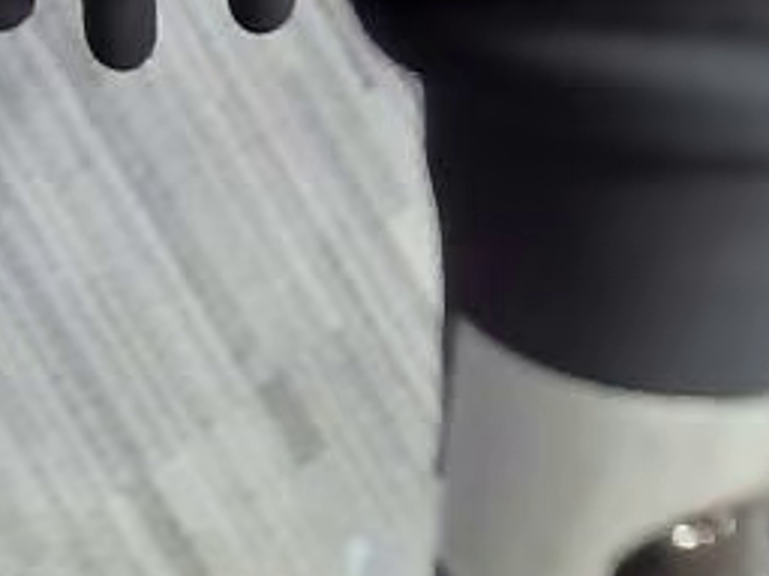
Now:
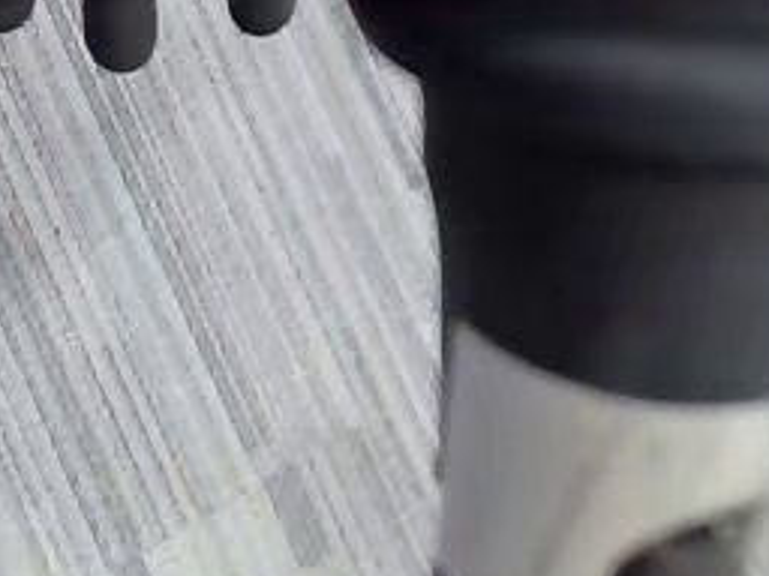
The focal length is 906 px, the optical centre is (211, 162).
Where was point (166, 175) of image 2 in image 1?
[129, 108]
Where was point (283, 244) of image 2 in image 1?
[252, 163]
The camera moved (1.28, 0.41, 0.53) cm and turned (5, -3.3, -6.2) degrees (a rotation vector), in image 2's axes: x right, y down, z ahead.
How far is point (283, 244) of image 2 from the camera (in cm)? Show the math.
In image 1: (252, 163)
Lens distortion: small
Without the rotation = (252, 163) rotated by (-5, 3.3, 6.2) degrees = (300, 250)
Shift in x = 300 − 283 = 17 px
Pixels from centre = 300 − 211 = 89 px
Depth = (focal length × move right − pixels from centre × move ahead) / shift = (906 × 1.28 − 89 × 0.53) / 17 = (1159.68 − 47.17) / 17 = 1112.51 / 17 = 65.4 cm
